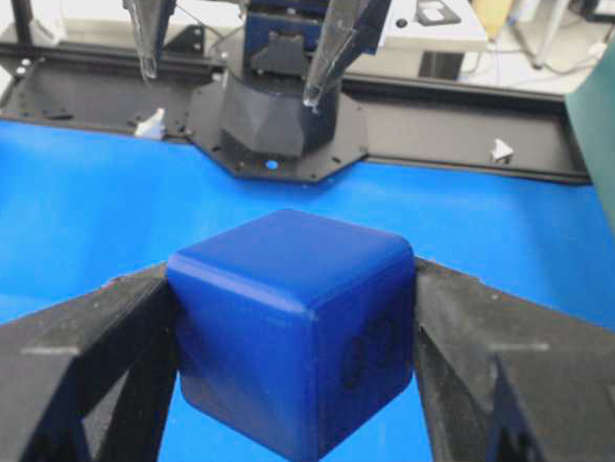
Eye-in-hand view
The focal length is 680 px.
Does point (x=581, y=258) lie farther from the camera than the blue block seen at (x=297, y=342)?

Yes

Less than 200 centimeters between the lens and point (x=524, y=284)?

Yes

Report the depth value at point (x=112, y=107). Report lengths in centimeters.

76.2 centimeters

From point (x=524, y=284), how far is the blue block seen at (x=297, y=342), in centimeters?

56.5 centimeters

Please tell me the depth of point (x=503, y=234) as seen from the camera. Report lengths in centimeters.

68.7 centimeters

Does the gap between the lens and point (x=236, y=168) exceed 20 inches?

Yes

